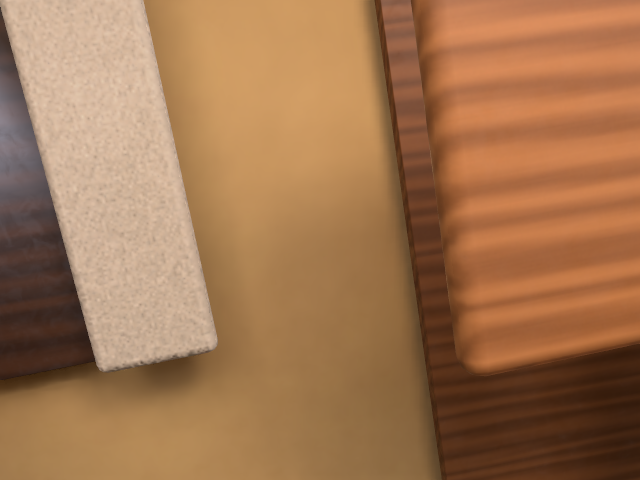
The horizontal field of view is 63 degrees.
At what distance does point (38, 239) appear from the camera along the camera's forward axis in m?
0.970

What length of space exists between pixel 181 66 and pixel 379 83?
1.279 feet

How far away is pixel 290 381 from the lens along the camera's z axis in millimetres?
1146

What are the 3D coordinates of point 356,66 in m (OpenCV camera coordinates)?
(0.073, -0.346, 1.046)

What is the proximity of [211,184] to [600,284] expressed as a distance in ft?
2.426

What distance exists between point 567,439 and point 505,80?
98.4 cm

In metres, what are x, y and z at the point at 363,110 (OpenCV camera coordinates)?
(0.088, -0.262, 1.062)

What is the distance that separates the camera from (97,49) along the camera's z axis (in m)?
0.842

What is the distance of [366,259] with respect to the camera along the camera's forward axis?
1.117m

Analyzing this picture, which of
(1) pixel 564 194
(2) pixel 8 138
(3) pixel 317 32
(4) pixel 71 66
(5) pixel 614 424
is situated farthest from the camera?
(5) pixel 614 424

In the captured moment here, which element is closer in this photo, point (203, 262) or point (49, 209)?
point (49, 209)

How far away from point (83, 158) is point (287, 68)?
0.419 metres

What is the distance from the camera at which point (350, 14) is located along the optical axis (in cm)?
102.7

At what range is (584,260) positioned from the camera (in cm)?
53.4

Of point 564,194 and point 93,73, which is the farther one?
point 93,73

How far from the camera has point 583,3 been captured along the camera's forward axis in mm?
489

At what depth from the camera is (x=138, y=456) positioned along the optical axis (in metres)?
1.138

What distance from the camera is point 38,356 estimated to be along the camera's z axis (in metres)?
1.007

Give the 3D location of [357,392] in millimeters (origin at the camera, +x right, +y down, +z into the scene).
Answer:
(83, 339, 1167)

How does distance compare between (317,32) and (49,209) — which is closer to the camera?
(49,209)

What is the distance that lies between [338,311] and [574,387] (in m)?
0.549

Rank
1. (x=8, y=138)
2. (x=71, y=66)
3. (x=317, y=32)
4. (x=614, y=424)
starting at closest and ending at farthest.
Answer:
(x=71, y=66) → (x=8, y=138) → (x=317, y=32) → (x=614, y=424)

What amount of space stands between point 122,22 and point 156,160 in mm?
222
